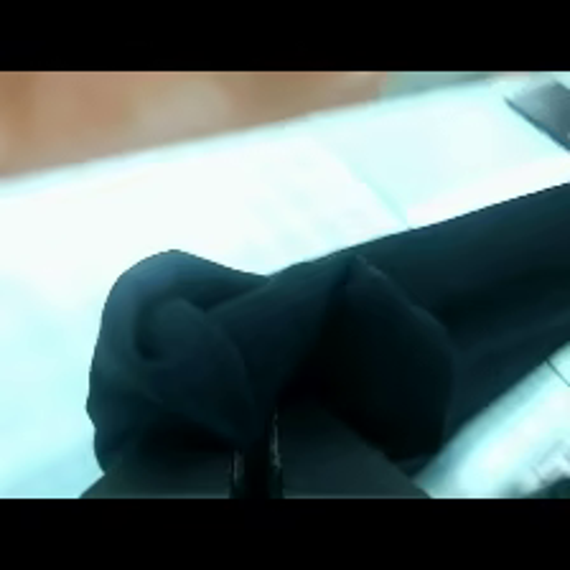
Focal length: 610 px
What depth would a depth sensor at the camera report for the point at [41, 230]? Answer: 30 inches
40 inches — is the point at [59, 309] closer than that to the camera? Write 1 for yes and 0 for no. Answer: 1
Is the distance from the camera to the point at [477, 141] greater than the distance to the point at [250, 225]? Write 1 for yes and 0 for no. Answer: 1
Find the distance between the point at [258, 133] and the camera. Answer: 41 inches
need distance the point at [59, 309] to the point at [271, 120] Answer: 22 inches
